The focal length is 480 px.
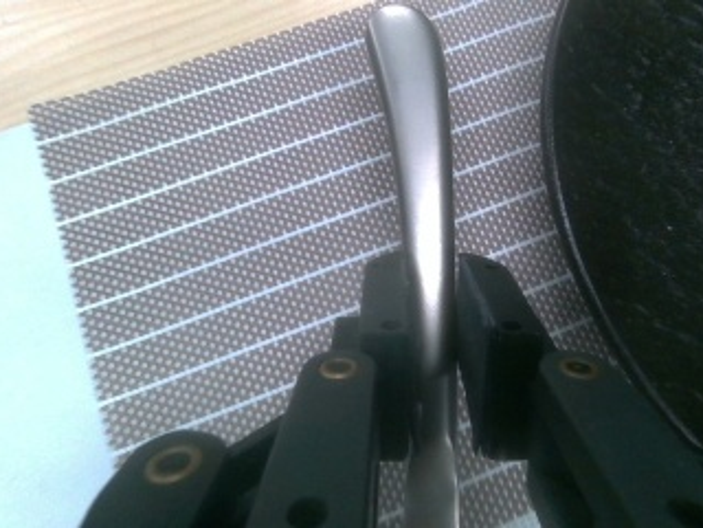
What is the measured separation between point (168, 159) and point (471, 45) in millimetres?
95

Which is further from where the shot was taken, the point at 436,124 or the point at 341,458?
the point at 436,124

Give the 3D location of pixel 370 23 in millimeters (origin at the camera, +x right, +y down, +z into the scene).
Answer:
(4, -52, 103)

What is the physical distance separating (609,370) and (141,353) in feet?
0.362

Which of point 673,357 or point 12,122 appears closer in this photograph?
point 673,357

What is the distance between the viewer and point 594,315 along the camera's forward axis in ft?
0.336

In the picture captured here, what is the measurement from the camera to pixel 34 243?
136mm

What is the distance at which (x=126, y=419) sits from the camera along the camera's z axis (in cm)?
12.4

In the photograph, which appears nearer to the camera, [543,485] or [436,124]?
[543,485]

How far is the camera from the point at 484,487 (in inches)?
3.97

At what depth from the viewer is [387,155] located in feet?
0.448

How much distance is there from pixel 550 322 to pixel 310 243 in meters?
0.068

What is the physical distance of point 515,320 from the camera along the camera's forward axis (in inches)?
2.98

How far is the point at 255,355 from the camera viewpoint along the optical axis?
0.413ft

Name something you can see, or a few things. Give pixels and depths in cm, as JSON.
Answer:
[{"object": "placemat", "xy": [229, 221], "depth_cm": 13.4}, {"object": "silver metal utensil", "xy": [418, 188], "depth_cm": 9.7}]

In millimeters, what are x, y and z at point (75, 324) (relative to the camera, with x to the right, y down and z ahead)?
(-72, 16, 130)

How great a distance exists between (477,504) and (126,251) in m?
0.109

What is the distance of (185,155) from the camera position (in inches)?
5.48
